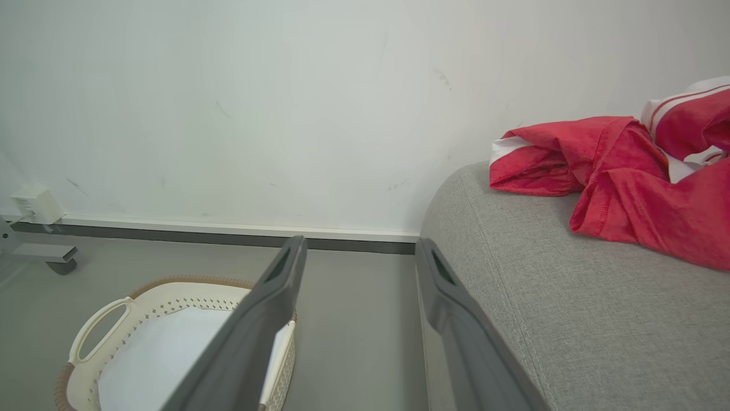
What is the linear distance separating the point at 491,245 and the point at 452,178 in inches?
6.90

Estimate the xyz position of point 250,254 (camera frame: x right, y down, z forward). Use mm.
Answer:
(-302, 72, 754)

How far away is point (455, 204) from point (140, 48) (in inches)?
24.91

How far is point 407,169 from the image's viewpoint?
0.601 m

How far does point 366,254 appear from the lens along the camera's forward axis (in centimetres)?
75.3

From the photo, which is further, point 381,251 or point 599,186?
point 381,251

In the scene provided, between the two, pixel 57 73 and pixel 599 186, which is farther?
pixel 57 73

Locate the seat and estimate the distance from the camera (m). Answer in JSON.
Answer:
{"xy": [570, 319], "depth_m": 0.206}

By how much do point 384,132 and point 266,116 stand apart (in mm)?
239

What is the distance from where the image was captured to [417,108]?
52.3 centimetres

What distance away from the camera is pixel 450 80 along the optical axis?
1.602 ft

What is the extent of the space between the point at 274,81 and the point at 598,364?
59.5 cm

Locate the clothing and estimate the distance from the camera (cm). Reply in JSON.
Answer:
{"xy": [621, 182], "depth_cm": 23.8}

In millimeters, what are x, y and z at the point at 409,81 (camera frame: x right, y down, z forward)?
(86, -263, 497)

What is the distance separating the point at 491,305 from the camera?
9.86 inches

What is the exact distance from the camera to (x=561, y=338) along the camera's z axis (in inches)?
7.84

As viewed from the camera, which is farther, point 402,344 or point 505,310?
point 402,344

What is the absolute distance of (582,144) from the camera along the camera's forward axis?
0.882ft

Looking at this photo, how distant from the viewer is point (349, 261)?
73.5 cm
